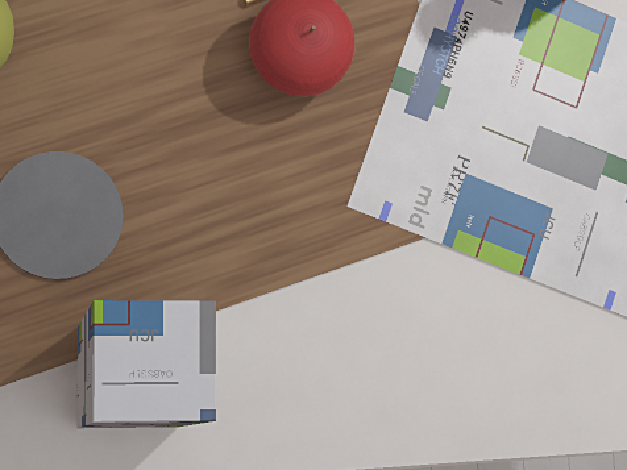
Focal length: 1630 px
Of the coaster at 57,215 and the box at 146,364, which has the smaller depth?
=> the box
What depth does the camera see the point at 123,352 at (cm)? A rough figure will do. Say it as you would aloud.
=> ninety-one centimetres
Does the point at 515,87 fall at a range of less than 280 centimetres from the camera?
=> yes
